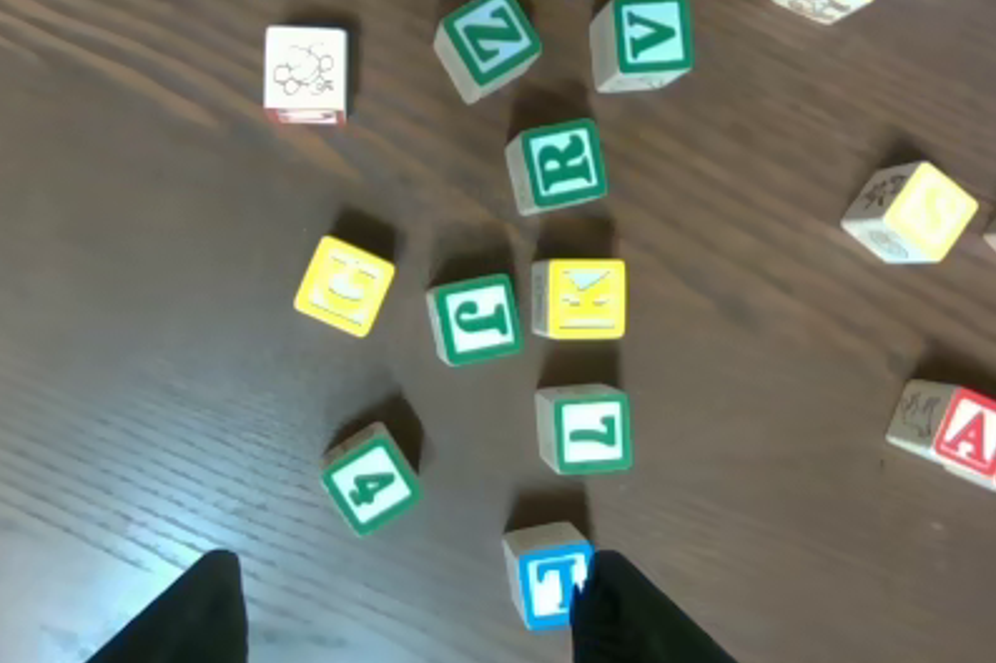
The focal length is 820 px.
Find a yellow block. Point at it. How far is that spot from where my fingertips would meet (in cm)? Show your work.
Where the fingertips would meet: at (396, 598), depth ~ 9.5 cm
Yellow block: at (339, 292), depth ~ 30.7 cm
Forward = object depth - fingertip depth = 30.7 - 9.5 = 21.2 cm
Right of the fingertips ~ -2.3 cm
Down from the fingertips ~ -4.0 cm
Straight-line distance = sqrt(forward**2 + right**2 + down**2) = sqrt(21.2**2 + (-2.3)**2 + (-4.0)**2) = 21.7 cm
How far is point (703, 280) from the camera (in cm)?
34.7
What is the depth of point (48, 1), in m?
0.325
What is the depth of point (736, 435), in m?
0.350
